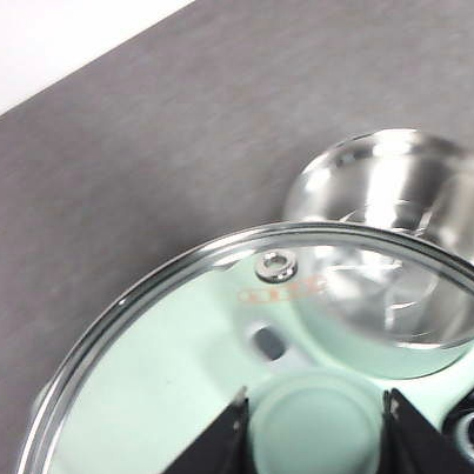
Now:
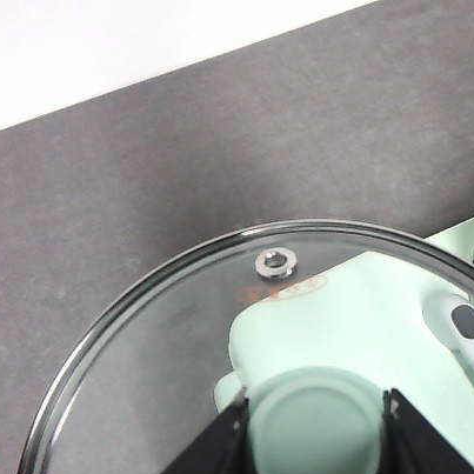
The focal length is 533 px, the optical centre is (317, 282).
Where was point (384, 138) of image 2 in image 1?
[193, 161]
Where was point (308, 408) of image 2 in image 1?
moved
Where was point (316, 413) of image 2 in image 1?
moved
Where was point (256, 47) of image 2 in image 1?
[41, 97]
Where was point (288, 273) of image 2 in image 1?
moved
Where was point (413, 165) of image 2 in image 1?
[228, 182]
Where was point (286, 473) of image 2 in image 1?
moved
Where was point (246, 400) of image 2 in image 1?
on the gripper
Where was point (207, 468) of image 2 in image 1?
on the gripper
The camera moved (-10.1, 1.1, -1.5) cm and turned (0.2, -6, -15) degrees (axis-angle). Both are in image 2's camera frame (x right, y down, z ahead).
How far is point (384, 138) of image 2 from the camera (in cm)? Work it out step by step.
Match in image 1: (193, 161)
Lens distortion: small
With the camera's turn undone = (193, 161) rotated by (-0.2, 6, 15) degrees = (285, 144)
Shift in x = 285 - 384 = -99 px
Pixels from centre = 285 - 317 = -32 px
Depth = (focal length * move right - pixels from centre * move ahead) / shift = (533 * (-10.1) - (-32) * (-1.5)) / (-99) = (-5383.3 - 48) / (-99) = -5431.3 / (-99) = 54.9 cm
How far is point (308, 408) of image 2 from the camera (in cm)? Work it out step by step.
Match in image 1: it moved, so can't triangulate
Depth by eye: about 10.5 cm
